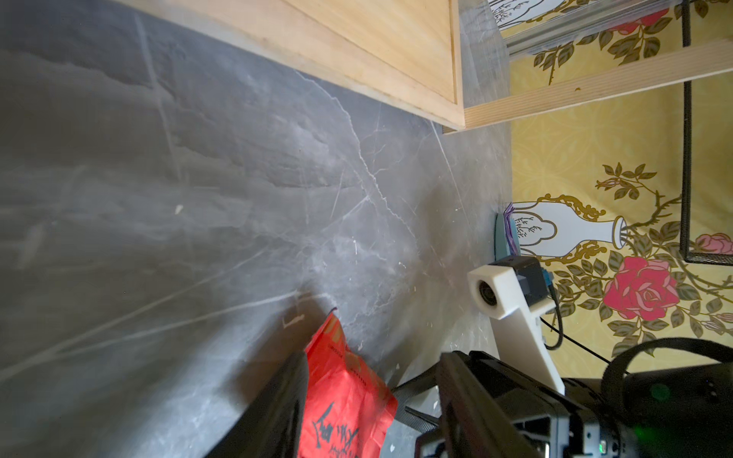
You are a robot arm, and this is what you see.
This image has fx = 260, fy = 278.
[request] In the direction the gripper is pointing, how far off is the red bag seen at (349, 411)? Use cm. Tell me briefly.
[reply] 1.9 cm in the pointing direction.
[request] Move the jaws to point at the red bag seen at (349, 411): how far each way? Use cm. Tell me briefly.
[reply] Approximately 1.0 cm left and 6.3 cm down.
